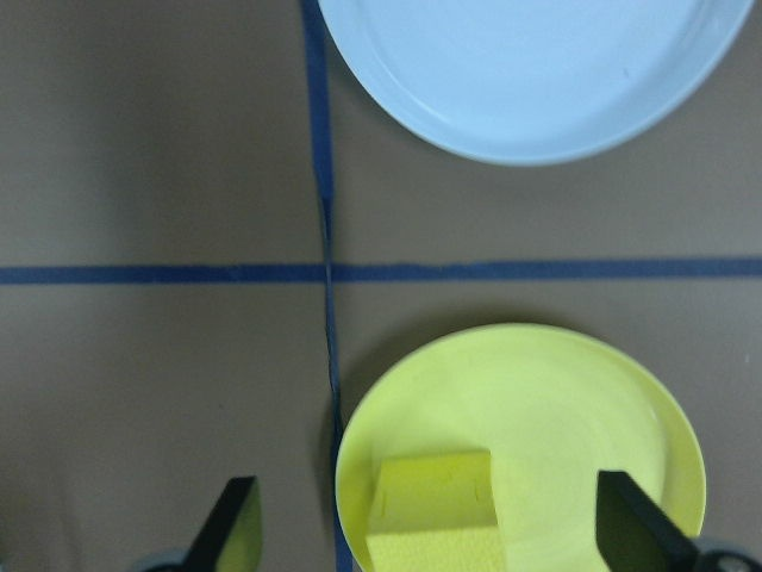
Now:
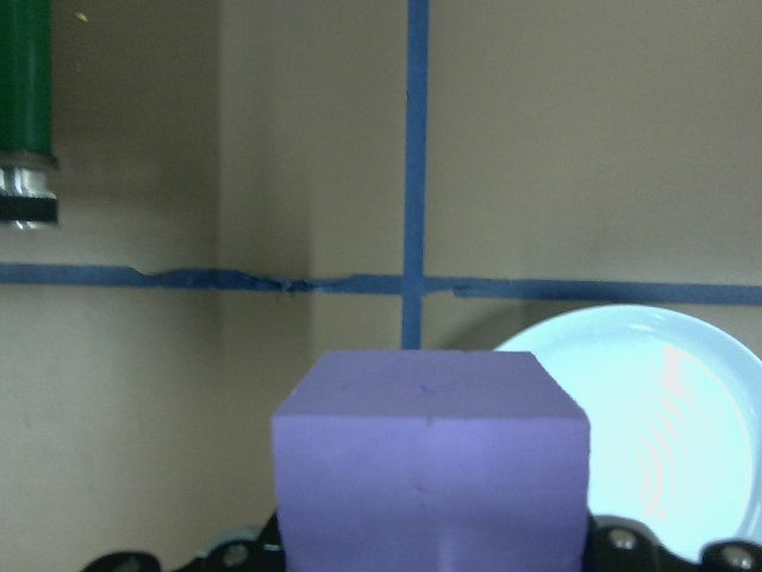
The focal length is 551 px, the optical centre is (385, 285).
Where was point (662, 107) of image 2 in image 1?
out of view
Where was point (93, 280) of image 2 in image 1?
out of view
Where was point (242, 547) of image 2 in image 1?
on the gripper
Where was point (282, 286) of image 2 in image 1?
out of view
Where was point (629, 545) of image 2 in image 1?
on the gripper
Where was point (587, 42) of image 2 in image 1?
out of view
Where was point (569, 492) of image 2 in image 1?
moved
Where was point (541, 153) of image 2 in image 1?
out of view
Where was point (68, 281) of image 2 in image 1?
out of view
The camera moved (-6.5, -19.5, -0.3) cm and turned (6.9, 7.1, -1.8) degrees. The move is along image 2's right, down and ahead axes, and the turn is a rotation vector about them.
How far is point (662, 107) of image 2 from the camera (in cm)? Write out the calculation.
In image 1: out of view, so can't triangulate
Depth: about 26.4 cm
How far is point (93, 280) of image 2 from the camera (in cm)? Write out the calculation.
In image 1: out of view, so can't triangulate
Depth: about 27.1 cm
